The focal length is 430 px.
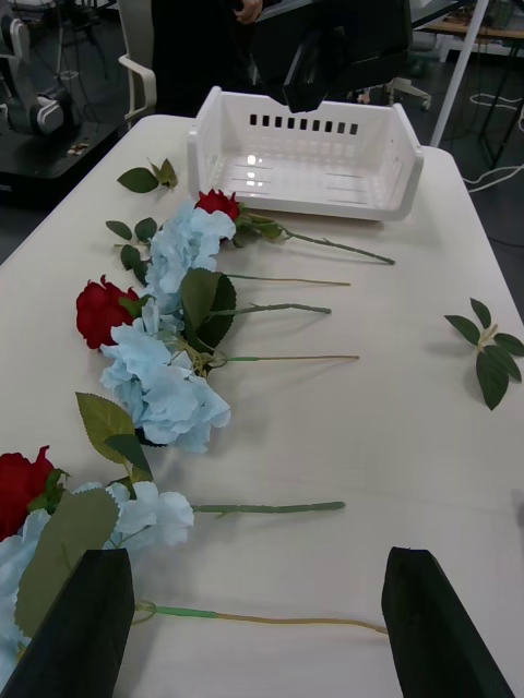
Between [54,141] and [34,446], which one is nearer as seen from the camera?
[34,446]

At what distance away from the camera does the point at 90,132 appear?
7.459ft

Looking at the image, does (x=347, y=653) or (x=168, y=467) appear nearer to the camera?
(x=347, y=653)

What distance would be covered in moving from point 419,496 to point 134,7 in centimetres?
178.7

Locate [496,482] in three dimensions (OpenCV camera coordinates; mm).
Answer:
(230, 130, 412)

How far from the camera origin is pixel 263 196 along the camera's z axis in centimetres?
69.3

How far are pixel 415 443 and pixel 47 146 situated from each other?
236.7 cm

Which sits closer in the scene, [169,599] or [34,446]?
[169,599]

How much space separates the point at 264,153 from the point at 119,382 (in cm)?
66.2

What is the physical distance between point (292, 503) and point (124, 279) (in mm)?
380

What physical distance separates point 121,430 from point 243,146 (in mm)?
698

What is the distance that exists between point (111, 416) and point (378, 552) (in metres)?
0.259

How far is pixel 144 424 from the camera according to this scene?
1.245 ft

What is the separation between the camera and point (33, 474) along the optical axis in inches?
12.71

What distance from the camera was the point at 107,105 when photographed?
301.4 cm

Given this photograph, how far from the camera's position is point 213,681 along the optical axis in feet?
0.971

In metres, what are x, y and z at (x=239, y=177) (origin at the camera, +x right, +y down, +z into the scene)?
(-0.038, -0.324, 0.802)

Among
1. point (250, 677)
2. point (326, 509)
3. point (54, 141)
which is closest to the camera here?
point (250, 677)

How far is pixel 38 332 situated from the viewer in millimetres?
514

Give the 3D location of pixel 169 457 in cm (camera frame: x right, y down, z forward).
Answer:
(-8.6, 10.4, 41.2)

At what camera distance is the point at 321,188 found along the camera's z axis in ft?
2.607

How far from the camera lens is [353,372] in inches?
19.62

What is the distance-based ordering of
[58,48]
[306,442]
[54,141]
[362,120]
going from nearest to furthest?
1. [306,442]
2. [362,120]
3. [54,141]
4. [58,48]
